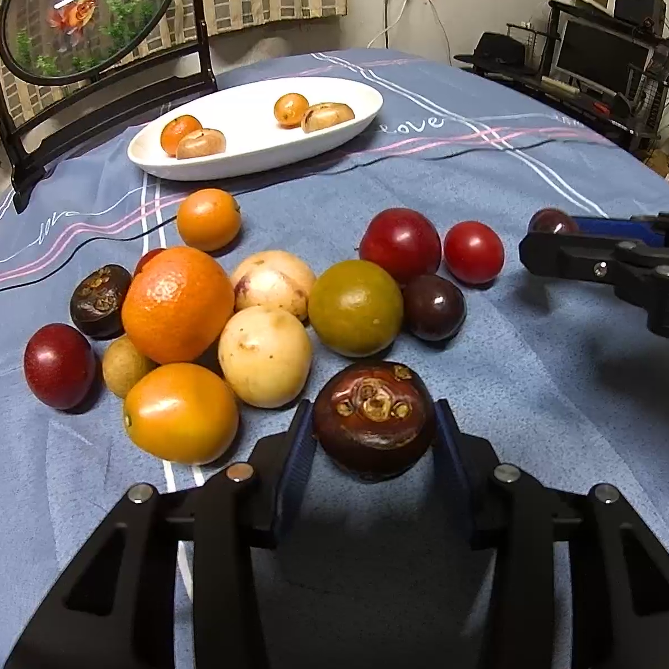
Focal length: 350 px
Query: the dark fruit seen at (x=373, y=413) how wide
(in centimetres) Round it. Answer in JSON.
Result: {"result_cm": 4}
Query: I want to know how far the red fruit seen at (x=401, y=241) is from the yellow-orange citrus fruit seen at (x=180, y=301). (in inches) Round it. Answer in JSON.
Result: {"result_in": 4}
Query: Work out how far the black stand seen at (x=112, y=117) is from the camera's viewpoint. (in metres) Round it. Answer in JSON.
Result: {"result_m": 0.34}
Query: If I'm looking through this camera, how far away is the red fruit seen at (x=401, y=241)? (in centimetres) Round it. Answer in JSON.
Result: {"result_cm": 15}
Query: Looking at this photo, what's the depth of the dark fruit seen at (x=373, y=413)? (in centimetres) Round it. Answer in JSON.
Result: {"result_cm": 11}
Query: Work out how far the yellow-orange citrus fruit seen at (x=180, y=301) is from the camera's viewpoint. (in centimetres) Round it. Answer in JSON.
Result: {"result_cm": 10}
